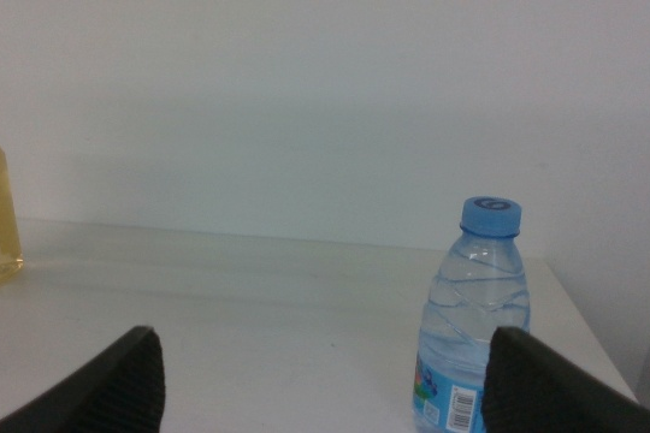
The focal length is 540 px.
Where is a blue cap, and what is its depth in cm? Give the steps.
Position in the image: (490, 220)
Endpoints: (463, 214), (520, 220)
Size in pixels = √((520 - 463)² + (220 - 214)²) = 57 px
True size ≈ 3.1 cm
Depth = focal length × true size / size in pixels = 540 × 3.1 / 57 = 29.4 cm
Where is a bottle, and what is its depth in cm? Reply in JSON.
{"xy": [477, 302], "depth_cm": 31.3}
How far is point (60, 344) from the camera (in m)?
0.445
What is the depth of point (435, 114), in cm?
59.8
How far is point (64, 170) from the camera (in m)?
0.683
